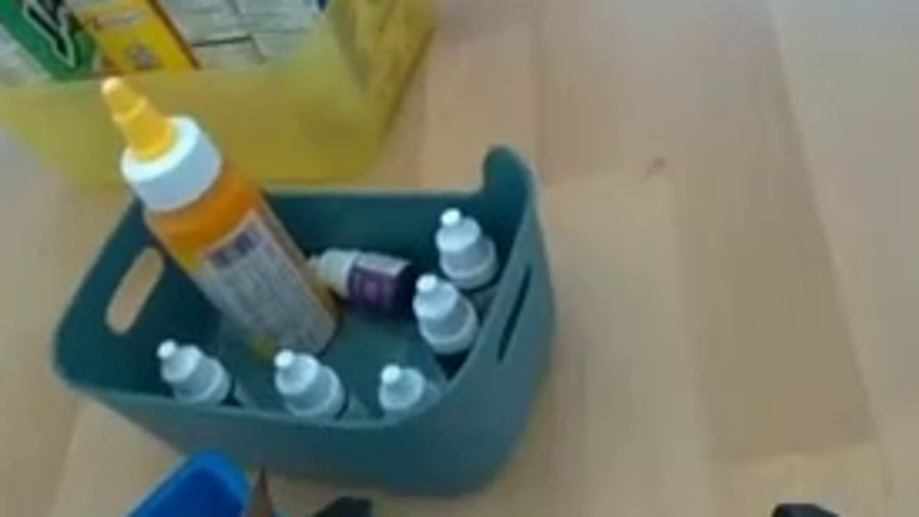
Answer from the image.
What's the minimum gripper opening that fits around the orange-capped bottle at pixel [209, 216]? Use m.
Roughly 0.033 m.

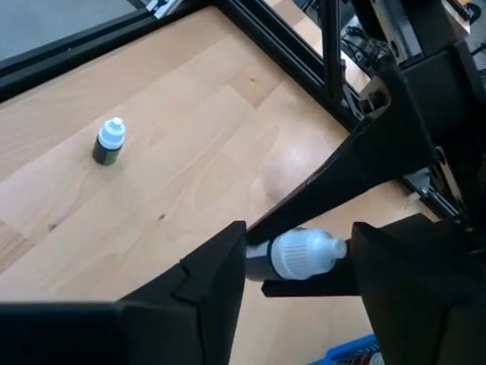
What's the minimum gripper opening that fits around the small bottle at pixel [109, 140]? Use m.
Roughly 0.018 m.

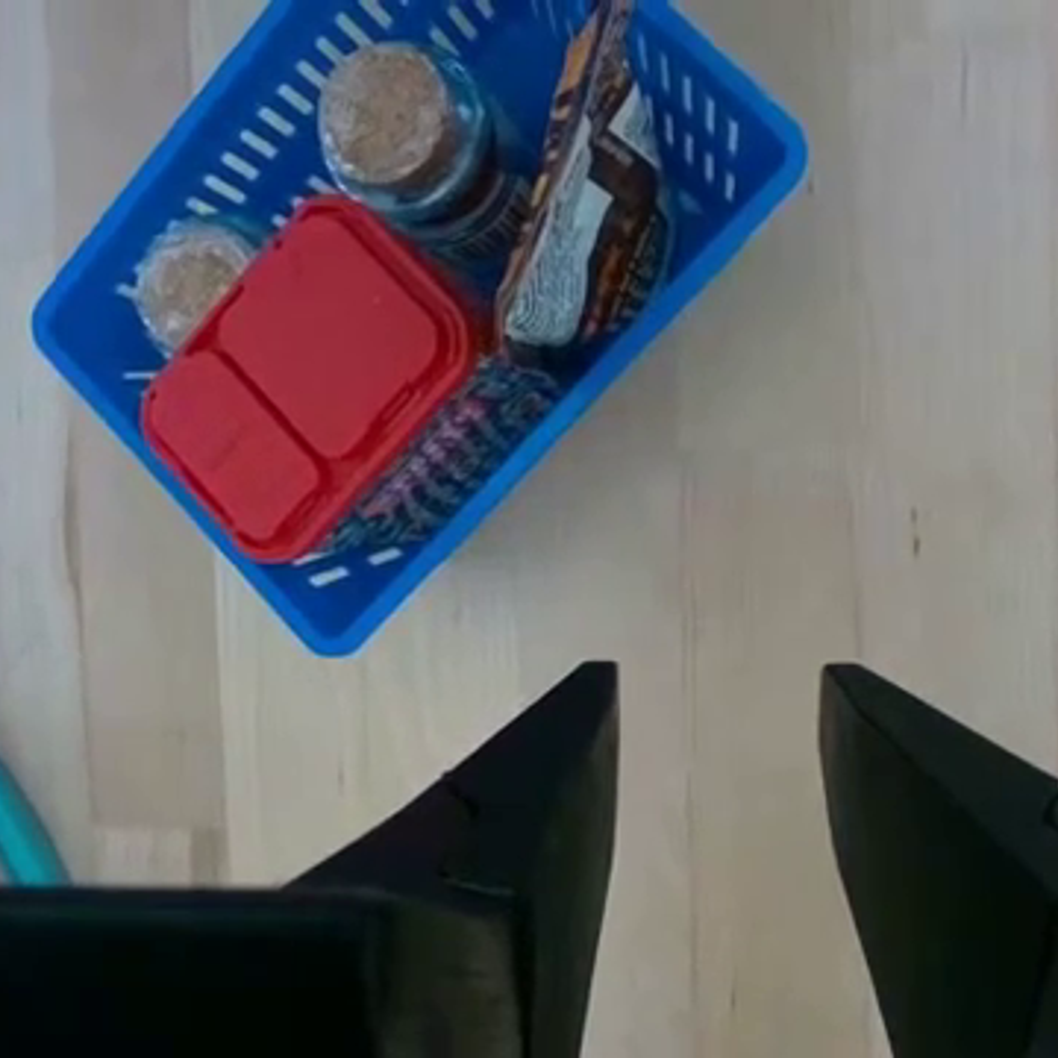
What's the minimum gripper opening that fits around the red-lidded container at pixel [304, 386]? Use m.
Roughly 0.046 m.

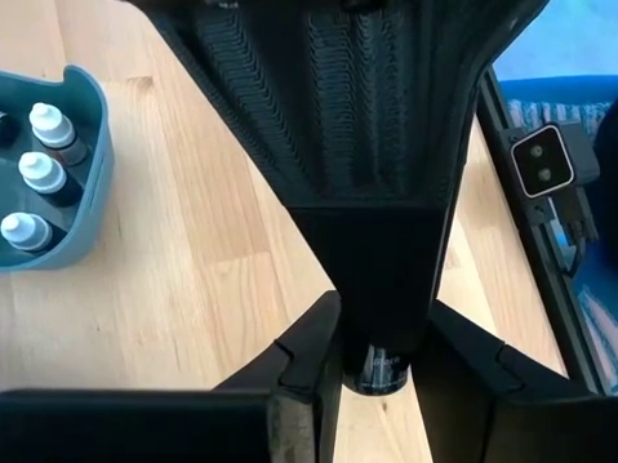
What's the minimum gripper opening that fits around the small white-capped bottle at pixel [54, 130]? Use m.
Roughly 0.018 m.

